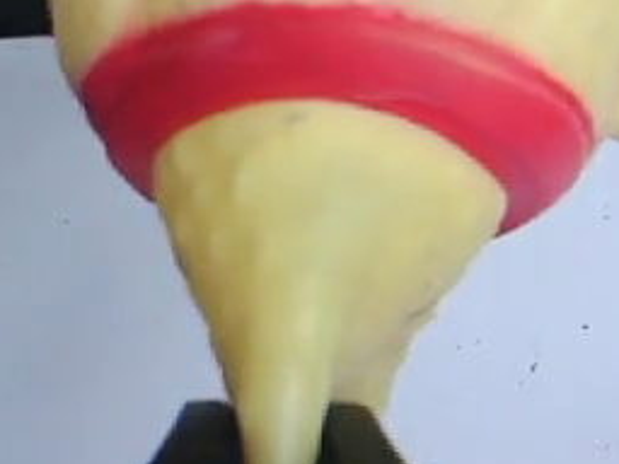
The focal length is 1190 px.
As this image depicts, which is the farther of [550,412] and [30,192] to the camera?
[30,192]

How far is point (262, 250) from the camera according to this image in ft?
0.369

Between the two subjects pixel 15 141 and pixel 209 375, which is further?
pixel 15 141

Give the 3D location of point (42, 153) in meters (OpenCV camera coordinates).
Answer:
(-0.097, -0.029, 0.428)

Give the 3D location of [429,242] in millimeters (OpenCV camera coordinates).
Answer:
(12, 1, 117)

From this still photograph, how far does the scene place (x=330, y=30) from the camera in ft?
0.358

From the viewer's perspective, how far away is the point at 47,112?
17.12 inches

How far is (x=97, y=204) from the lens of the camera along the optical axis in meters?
0.415

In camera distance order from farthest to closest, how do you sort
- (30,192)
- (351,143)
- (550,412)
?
(30,192), (550,412), (351,143)

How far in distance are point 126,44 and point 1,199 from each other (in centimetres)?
32.5

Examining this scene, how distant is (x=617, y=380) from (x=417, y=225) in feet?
0.833

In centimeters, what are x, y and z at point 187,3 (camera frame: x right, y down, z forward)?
(-1.2, -2.2, 11.1)

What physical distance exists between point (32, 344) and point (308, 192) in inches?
12.02

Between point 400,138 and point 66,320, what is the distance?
0.303m

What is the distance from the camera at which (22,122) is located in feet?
1.429

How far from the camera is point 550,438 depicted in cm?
35.1

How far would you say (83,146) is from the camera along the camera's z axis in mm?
426

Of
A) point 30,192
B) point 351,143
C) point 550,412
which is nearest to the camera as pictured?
point 351,143

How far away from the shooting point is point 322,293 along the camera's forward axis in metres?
0.112

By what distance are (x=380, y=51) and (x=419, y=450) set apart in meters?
0.262

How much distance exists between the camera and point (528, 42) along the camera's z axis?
112 millimetres
